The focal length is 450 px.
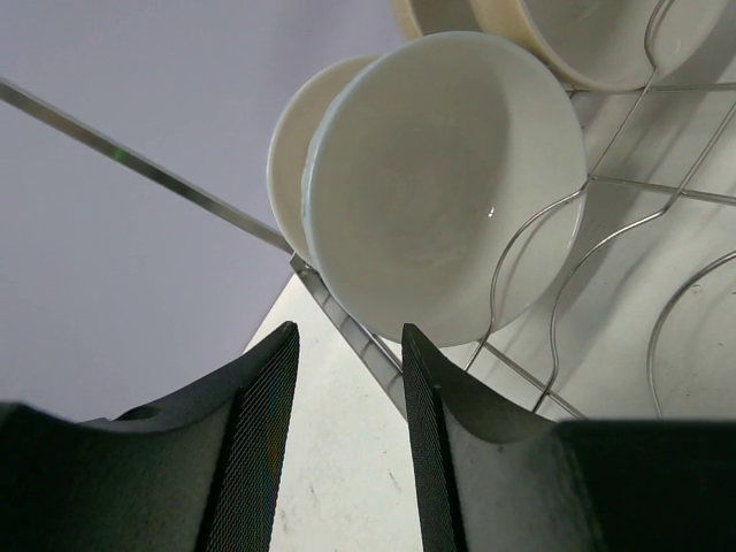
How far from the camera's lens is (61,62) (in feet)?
1.259

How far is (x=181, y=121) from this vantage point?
1.409ft

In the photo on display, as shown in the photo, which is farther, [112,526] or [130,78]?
[130,78]

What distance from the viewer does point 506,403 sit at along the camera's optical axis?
0.086 m

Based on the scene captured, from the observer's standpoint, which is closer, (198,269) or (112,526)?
(112,526)

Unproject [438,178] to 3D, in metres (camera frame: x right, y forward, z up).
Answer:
(0.032, 0.197, 0.044)

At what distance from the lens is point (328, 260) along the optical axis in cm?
17.1

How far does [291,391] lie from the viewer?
0.134 metres

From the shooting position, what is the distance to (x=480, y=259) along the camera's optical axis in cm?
20.7

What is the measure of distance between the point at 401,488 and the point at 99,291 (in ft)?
1.275

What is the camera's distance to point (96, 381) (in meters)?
0.516

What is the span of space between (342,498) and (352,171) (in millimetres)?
222

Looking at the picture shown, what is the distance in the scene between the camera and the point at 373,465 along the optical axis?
0.284 m

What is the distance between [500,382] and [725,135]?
15.0 cm

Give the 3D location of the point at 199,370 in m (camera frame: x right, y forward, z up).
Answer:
(-0.205, 0.551, -0.113)

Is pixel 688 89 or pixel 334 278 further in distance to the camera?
pixel 688 89

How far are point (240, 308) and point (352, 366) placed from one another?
9.15 inches

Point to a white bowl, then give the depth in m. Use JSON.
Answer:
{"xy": [449, 184], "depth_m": 0.199}
